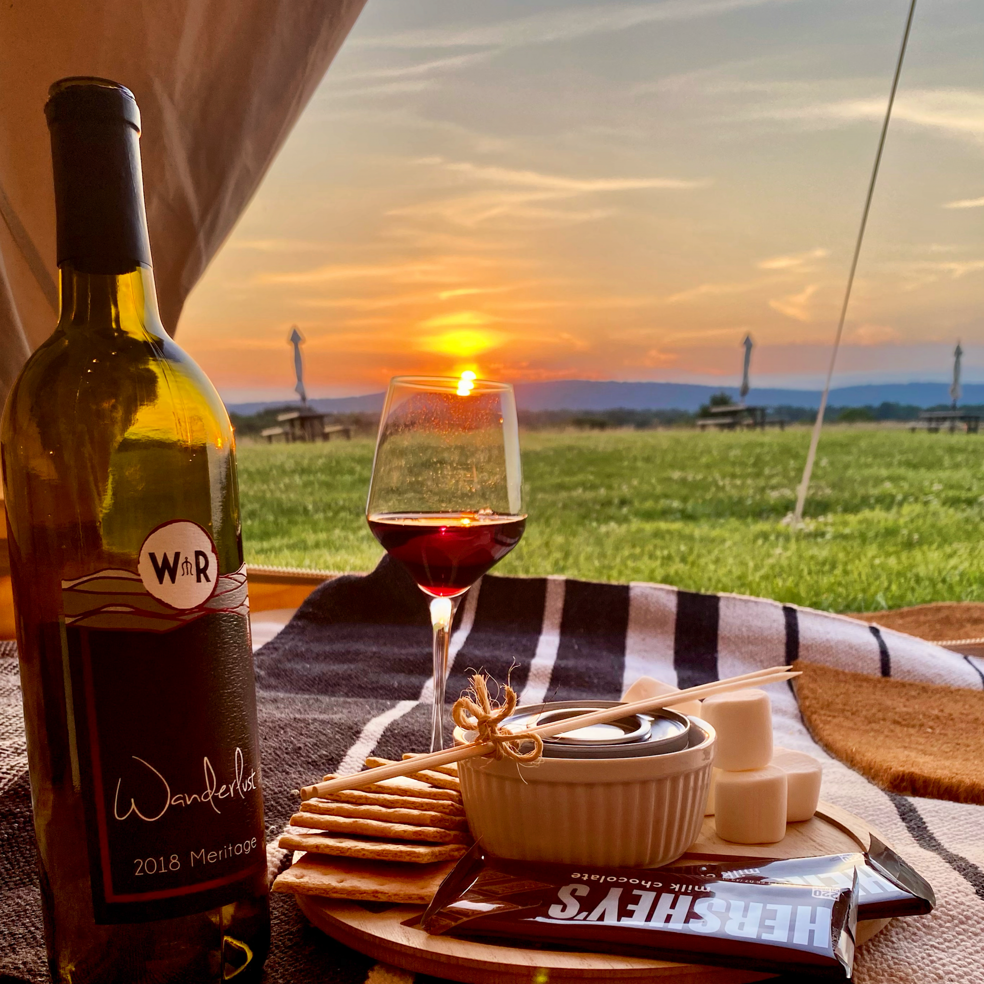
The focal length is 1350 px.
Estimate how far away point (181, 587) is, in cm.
43.5
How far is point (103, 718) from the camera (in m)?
0.426
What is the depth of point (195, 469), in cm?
46.4
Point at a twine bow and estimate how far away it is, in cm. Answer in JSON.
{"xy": [491, 719], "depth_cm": 50.1}
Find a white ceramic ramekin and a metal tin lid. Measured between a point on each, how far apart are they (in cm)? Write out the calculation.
White ceramic ramekin: at (590, 806), depth ≈ 48.7 cm
Metal tin lid: at (605, 734), depth ≈ 52.0 cm
Difference in the image plane ≈ 2.2 cm
Depth difference = 52.0 - 48.7 = 3.3 cm
Straight-line distance = sqrt(difference in the image plane^2 + depth difference^2) = sqrt(2.2^2 + 3.3^2) = 4.0 cm
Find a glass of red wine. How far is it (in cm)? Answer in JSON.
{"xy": [446, 494], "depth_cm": 63.4}
